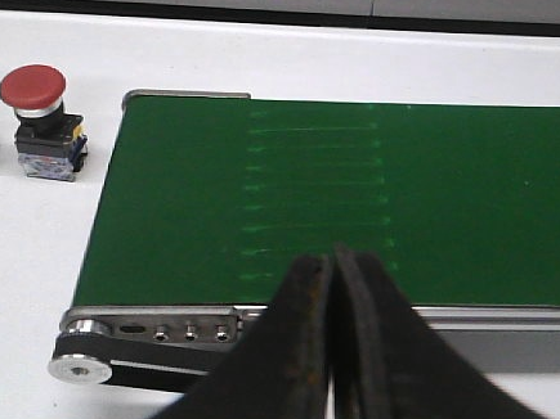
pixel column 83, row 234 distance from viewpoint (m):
0.421
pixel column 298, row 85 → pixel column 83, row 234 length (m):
0.207
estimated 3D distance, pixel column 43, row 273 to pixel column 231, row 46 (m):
0.251
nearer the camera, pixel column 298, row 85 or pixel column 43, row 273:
pixel column 43, row 273
